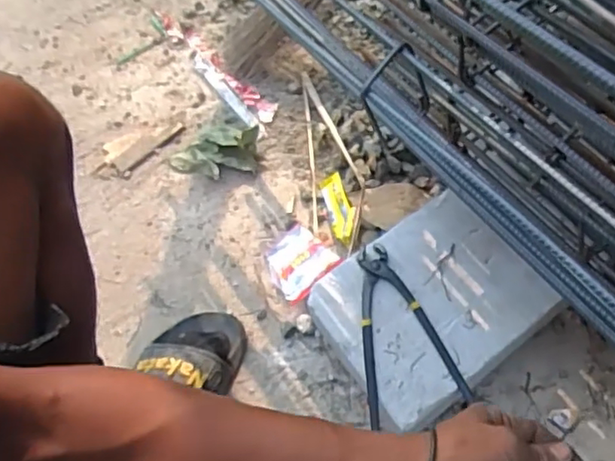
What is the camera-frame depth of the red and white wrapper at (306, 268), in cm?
79.1
